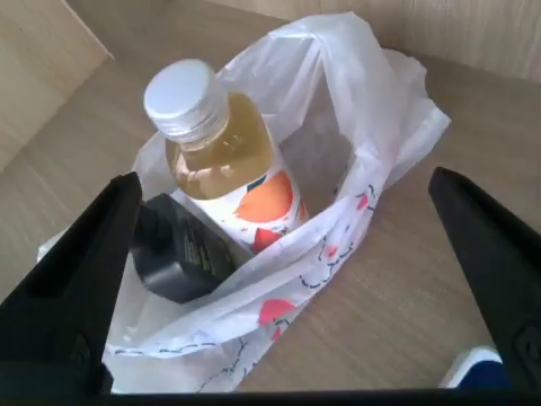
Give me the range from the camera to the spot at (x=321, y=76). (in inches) 13.5
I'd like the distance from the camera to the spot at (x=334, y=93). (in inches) 12.6
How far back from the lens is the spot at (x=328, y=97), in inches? 13.5
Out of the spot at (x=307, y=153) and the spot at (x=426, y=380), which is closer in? spot at (x=426, y=380)
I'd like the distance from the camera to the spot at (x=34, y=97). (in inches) 20.0
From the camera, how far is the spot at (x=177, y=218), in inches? 10.0
